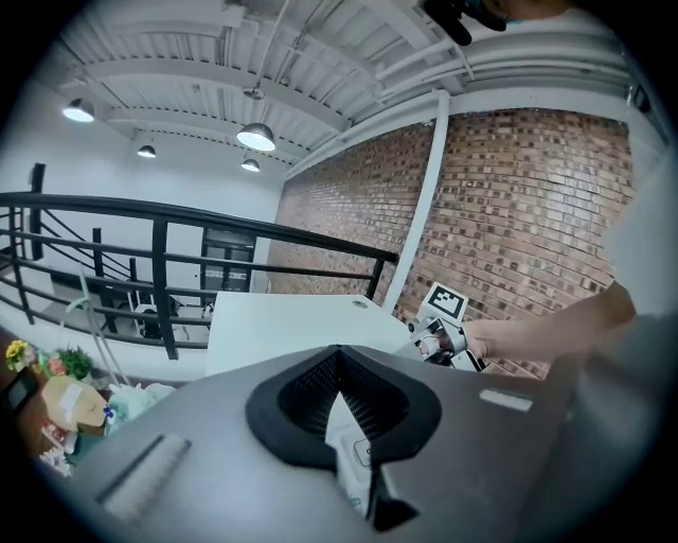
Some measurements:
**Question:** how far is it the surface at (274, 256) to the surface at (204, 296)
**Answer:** 4.5 m

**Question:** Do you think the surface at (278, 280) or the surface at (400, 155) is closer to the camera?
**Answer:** The surface at (400, 155)

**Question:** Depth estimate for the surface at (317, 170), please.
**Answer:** 3.2 m

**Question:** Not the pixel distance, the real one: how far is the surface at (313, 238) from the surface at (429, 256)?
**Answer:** 0.9 m

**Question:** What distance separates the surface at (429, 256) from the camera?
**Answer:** 1.1 m

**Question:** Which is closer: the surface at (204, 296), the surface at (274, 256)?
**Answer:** The surface at (204, 296)

